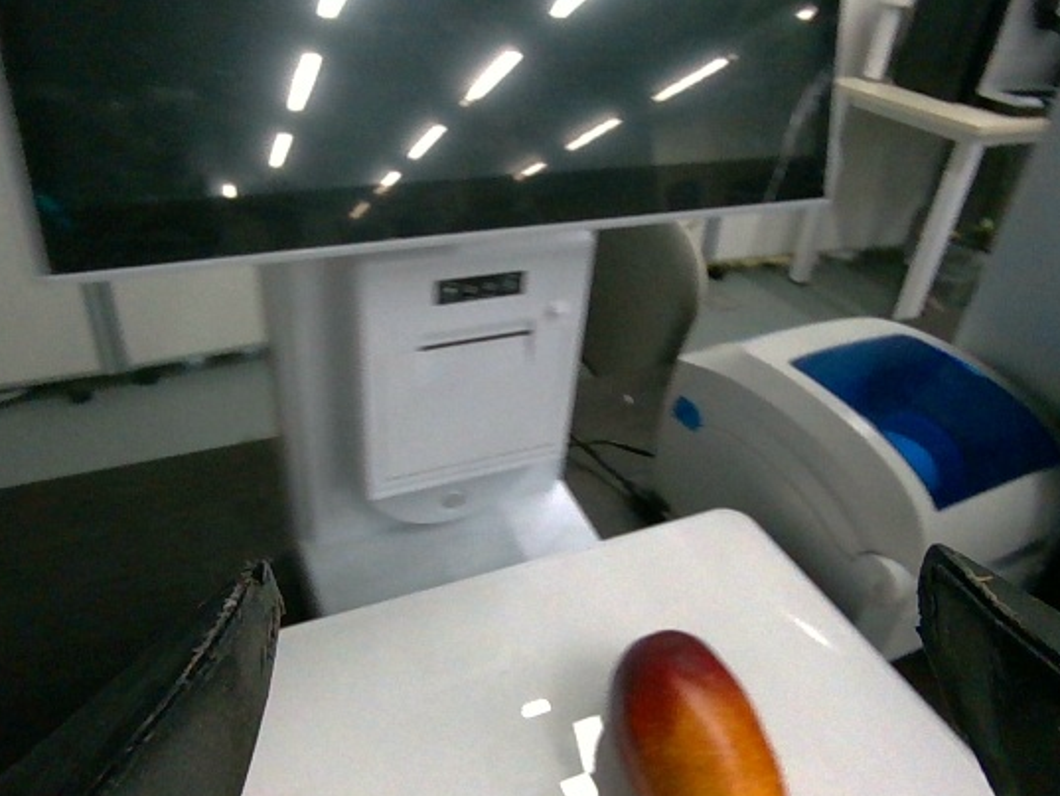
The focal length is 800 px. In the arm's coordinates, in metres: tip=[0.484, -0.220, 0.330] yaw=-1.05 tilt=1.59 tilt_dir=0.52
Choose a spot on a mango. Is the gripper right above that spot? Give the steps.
Mango: pixel (699, 755)
Going straight down, the gripper lands: below the image
Error right in the image ≈ 0.079 m
Error up in the image ≈ 0.123 m
Image right, in the arm's axes = (cos(yaw), sin(yaw)) = (cos(-1.05), sin(-1.05)) = (0.498, -0.867)
Image up, in the arm's axes = (-sin(yaw), cos(yaw)) = (0.867, 0.498)
Move = error right × image right + error up × image up = 0.079 × (0.498, -0.867) + 0.123 × (0.867, 0.498) = (0.146, -0.007) m
New position = tip + move = (0.484, -0.220) + (0.146, -0.007) = (0.630, -0.227) m
Length of the move = √(0.146² + (-0.007)²) = 0.146 m
Lined up (within 0.02 m)? 0.146 ≥ 0.02, so no
